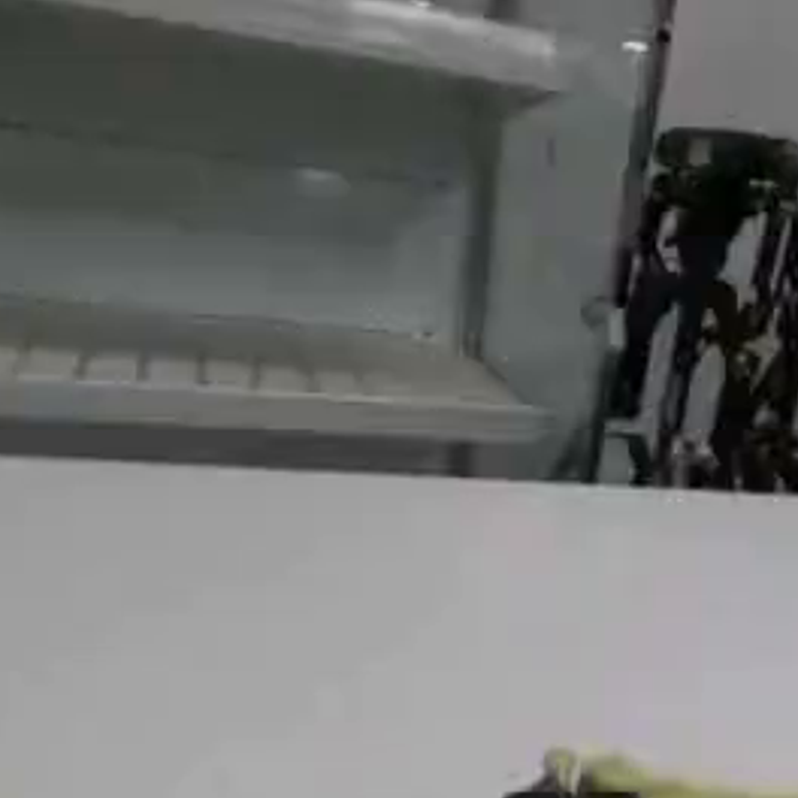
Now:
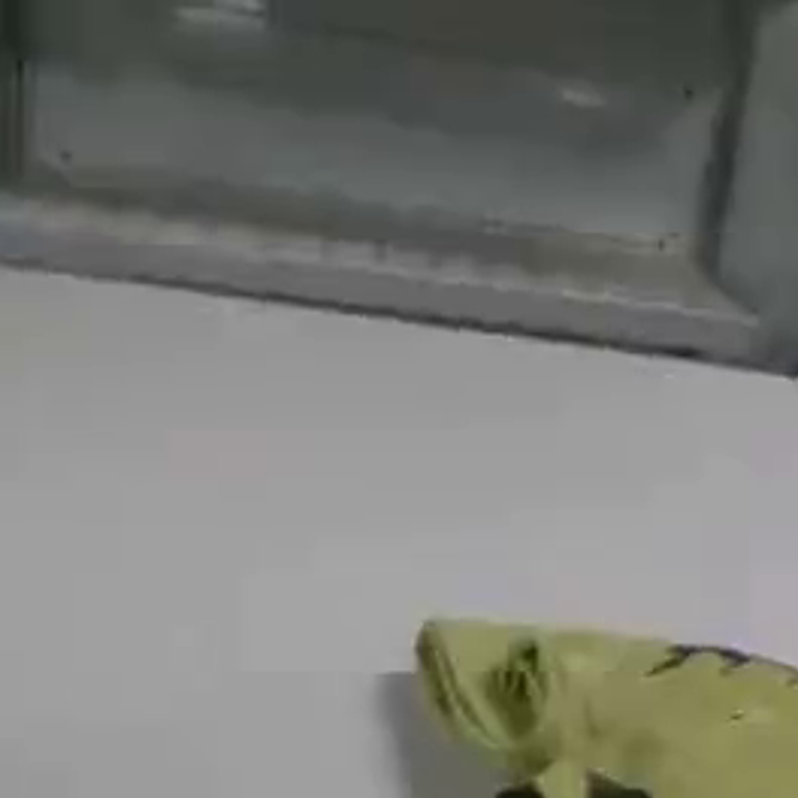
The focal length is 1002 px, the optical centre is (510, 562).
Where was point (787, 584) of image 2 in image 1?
[635, 729]
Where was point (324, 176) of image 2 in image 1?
[69, 283]
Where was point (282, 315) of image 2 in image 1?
[57, 470]
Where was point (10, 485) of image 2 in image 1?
out of view
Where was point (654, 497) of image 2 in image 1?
[487, 645]
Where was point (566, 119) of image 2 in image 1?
[320, 217]
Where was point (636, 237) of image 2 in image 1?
[401, 328]
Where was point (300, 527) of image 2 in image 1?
[127, 744]
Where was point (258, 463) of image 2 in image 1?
[63, 667]
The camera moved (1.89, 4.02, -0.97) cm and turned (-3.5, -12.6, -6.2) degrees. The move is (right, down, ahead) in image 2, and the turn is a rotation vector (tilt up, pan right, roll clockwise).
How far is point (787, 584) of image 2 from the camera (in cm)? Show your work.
Same point in image 1: (635, 729)
Lens distortion: small
Corrected for the turn = (635, 729) rotated by (3.5, 12.6, 6.2) degrees = (850, 699)
Parallax in y = 699 - 584 = 115 px
Pixels from centre = 699 - 562 = 137 px
Depth = (focal length * move down - pixels from centre * move ahead) / parallax = (1002 * 4.02 - 137 * (-0.97)) / 115 = (4028.04 - (-132.89)) / 115 = 4160.93 / 115 = 36.2 cm
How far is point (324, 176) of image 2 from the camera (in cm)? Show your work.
Same point in image 1: (69, 283)
Lens distortion: small
Corrected for the turn = (69, 283) rotated by (3.5, 12.6, 6.2) degrees = (340, 204)
Parallax in y = 204 - 176 = 28 px
Pixels from centre = 204 - 562 = -358 px
Depth = (focal length * move down - pixels from centre * move ahead) / parallax = (1002 * 4.02 - (-358) * (-0.97)) / 28 = (4028.04 - 347.26) / 28 = 3680.78 / 28 = 131.5 cm
